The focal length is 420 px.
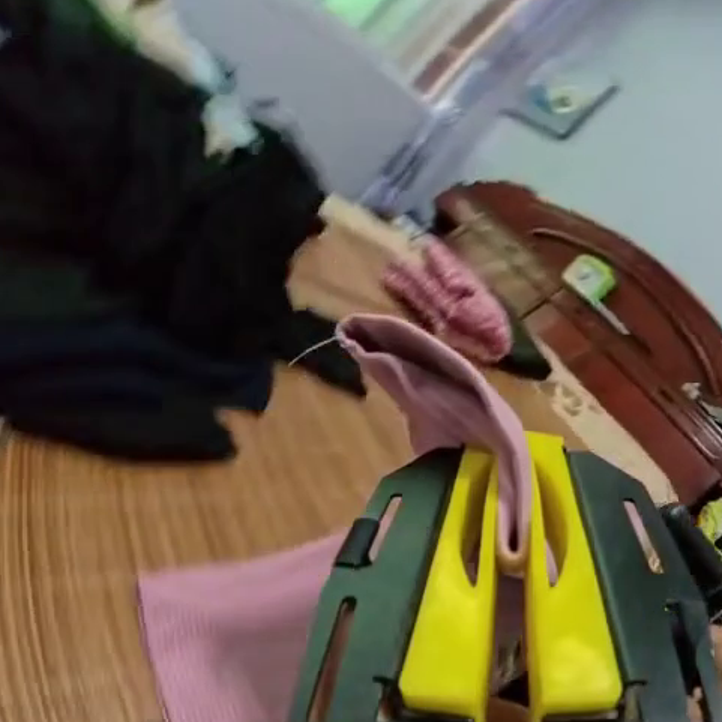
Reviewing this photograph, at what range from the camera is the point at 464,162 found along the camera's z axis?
3.733 m

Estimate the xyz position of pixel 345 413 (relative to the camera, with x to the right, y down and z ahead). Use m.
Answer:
(-0.025, 0.082, 0.683)

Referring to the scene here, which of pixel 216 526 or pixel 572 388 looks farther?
pixel 572 388

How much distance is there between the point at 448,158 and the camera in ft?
12.119

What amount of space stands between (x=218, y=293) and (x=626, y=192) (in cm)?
289.7

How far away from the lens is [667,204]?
219.7cm

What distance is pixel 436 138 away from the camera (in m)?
3.558

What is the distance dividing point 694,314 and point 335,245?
1.968 metres

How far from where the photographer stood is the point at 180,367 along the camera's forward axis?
495 mm

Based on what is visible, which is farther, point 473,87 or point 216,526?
point 473,87

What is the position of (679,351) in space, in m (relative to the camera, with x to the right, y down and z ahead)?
(1.721, -0.121, 1.883)

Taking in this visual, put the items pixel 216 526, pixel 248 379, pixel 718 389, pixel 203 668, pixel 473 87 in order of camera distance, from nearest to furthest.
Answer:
1. pixel 203 668
2. pixel 216 526
3. pixel 248 379
4. pixel 718 389
5. pixel 473 87

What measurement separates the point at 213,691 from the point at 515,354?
5.737 ft

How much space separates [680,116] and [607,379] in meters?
2.186

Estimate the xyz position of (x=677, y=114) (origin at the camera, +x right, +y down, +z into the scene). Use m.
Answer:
(2.056, -1.952, 2.239)

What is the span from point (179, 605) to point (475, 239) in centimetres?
297.1

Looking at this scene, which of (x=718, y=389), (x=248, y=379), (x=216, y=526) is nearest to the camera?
(x=216, y=526)

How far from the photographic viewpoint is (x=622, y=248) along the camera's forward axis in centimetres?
231.4

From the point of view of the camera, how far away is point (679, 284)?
1991 mm

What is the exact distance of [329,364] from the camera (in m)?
0.751

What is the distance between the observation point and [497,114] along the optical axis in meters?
3.530

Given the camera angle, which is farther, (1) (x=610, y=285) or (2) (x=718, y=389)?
(1) (x=610, y=285)

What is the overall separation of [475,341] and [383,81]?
8.932 ft
